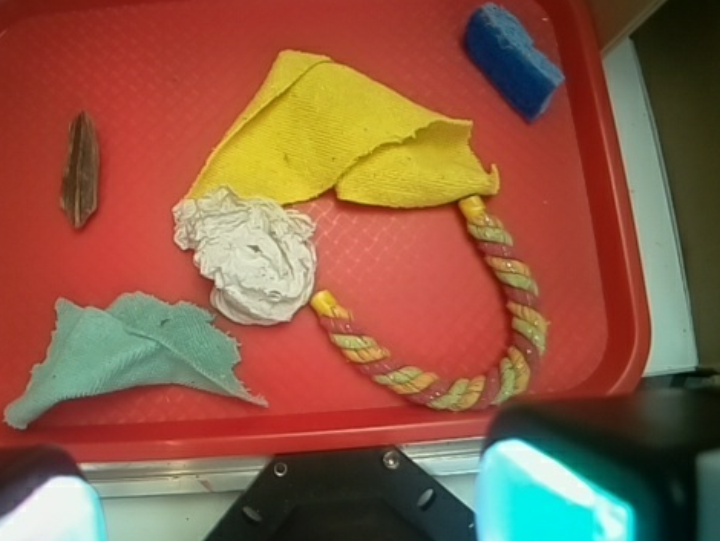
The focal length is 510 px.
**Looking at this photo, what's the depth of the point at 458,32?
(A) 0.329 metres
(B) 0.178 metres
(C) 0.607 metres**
(A) 0.329 metres

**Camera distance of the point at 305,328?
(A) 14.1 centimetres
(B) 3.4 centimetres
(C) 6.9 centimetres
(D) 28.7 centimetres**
(D) 28.7 centimetres

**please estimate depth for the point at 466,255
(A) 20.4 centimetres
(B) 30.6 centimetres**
(B) 30.6 centimetres

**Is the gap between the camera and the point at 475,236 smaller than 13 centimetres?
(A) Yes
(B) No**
(B) No

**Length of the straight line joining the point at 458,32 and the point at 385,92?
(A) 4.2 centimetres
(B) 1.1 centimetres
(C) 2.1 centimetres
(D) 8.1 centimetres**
(D) 8.1 centimetres

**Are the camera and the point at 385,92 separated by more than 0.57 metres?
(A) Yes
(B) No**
(B) No

